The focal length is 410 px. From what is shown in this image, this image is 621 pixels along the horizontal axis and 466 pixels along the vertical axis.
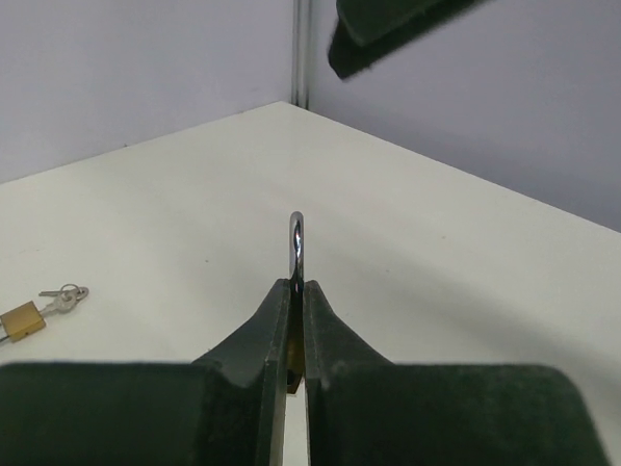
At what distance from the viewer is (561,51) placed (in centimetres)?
50.2

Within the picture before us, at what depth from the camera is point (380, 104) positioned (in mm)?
715

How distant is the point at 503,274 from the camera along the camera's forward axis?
1.361 ft

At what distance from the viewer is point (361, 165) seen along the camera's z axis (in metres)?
0.60

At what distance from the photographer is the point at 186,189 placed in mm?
525

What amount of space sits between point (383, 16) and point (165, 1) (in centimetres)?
59.1

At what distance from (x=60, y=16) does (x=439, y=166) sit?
1.761 ft

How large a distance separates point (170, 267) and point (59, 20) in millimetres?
350

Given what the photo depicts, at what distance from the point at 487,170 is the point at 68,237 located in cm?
57.8

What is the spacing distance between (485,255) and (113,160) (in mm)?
512

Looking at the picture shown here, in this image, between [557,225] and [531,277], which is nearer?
[531,277]

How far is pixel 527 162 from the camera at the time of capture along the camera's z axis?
22.84 inches

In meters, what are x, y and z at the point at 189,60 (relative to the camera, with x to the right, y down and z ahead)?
(-0.190, -0.271, 0.634)

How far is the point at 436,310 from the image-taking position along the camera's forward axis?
0.37 meters

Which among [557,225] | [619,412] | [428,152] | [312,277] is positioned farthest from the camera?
[428,152]

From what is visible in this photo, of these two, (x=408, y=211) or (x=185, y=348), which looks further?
(x=408, y=211)

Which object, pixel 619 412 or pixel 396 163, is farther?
pixel 396 163

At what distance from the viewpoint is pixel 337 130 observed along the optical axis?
0.70m

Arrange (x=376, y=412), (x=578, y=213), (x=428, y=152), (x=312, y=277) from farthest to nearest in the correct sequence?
(x=428, y=152) → (x=578, y=213) → (x=312, y=277) → (x=376, y=412)

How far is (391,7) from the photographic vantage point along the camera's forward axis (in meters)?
0.09

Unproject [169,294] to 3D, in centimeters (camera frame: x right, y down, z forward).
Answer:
(-13.2, 5.8, 37.4)

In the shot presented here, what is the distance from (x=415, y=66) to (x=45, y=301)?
1.948ft

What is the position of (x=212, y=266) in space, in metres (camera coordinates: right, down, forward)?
(-0.099, 0.034, 0.407)
